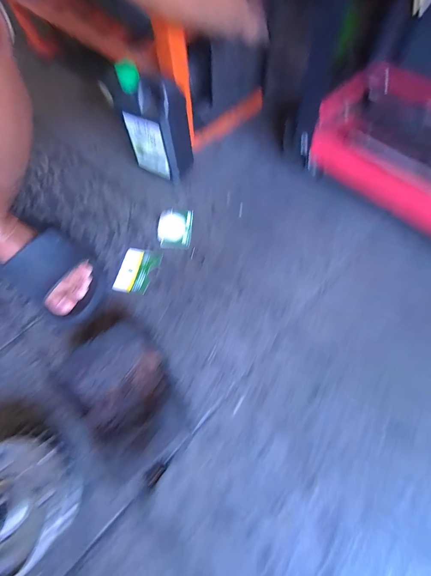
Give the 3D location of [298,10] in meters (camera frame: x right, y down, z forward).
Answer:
(0.134, -0.449, 0.444)

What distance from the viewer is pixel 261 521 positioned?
0.32m

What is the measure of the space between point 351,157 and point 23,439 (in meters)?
0.63

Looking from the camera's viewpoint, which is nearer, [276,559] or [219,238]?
[276,559]

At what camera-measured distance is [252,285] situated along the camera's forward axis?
0.46 m

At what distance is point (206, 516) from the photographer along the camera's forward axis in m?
0.33

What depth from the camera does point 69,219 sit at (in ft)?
1.78

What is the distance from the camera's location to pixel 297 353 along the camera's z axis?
405 mm

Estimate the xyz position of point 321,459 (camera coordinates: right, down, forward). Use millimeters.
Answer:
(130, 211, 337)

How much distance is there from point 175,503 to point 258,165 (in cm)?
59.1

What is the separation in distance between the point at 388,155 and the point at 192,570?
0.63m

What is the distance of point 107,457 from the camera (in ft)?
1.08

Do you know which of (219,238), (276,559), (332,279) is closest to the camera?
(276,559)

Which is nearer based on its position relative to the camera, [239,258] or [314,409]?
[314,409]

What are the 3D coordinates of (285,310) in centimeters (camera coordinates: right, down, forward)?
(11.2, 3.7, 43.9)

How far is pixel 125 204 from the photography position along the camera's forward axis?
0.55 metres

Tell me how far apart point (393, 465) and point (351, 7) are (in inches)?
23.44

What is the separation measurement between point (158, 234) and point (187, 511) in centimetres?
41.9

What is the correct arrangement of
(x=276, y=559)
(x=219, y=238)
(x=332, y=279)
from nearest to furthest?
(x=276, y=559) < (x=332, y=279) < (x=219, y=238)

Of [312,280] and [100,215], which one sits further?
[100,215]

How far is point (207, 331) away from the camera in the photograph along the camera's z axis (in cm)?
42.8

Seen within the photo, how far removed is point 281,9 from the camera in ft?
1.53

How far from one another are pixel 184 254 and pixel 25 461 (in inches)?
13.97
